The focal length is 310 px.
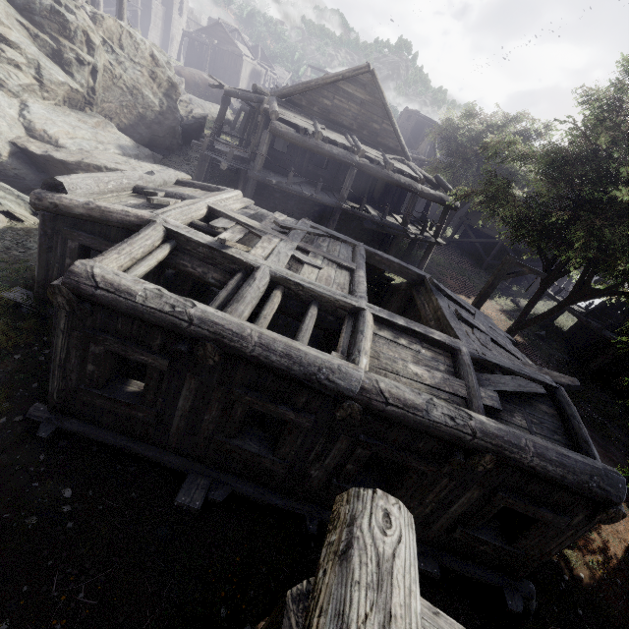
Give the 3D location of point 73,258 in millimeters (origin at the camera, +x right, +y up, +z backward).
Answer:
(-5146, 1184, -6707)

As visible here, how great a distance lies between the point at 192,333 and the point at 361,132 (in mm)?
17129

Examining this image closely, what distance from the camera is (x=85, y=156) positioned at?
36.3 feet

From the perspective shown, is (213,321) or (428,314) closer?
(213,321)

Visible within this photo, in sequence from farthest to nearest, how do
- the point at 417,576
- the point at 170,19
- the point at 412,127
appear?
the point at 170,19
the point at 412,127
the point at 417,576

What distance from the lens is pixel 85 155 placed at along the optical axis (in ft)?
36.5

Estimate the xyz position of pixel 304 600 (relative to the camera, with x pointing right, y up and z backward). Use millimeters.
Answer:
(-59, -1641, -1808)

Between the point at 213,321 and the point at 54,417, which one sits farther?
the point at 54,417

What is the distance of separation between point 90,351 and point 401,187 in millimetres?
16603

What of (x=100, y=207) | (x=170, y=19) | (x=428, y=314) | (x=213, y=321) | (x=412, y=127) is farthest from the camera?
(x=170, y=19)

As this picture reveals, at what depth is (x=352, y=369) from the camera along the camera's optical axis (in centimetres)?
469

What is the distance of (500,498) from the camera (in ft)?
16.3

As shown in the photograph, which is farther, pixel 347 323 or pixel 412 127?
pixel 412 127

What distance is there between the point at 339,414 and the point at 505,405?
3.41 m

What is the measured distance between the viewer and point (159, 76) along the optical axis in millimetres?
17578

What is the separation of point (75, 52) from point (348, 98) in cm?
1231

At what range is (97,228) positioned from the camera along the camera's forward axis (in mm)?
6434

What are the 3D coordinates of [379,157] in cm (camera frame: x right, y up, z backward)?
(346, 831, -1667)

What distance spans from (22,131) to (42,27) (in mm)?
5542

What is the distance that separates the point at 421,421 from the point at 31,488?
6.04 m

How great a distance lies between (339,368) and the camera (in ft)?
15.2

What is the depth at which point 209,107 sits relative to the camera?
36281 mm

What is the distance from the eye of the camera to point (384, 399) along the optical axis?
4602 millimetres
